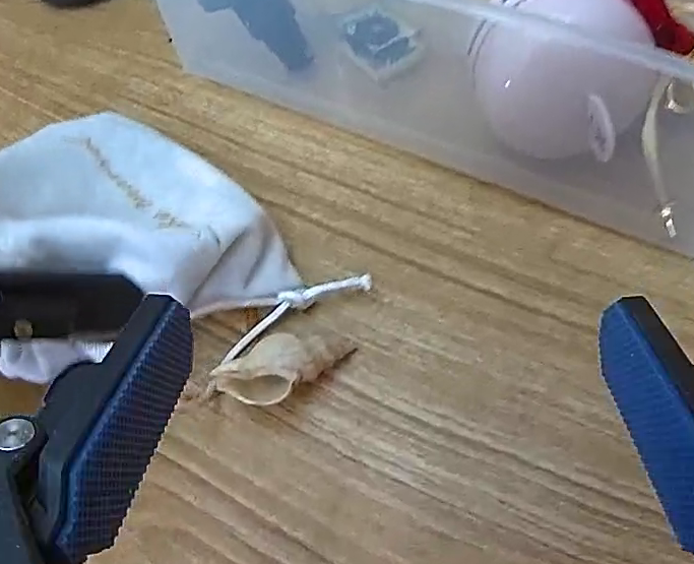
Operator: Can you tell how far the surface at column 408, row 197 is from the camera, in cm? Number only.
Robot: 21.6
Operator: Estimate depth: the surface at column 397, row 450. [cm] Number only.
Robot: 16.7
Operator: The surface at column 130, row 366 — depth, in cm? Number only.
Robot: 9.4
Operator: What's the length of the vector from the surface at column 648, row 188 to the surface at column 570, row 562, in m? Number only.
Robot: 0.107
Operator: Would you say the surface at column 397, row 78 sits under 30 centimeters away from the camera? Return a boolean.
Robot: True
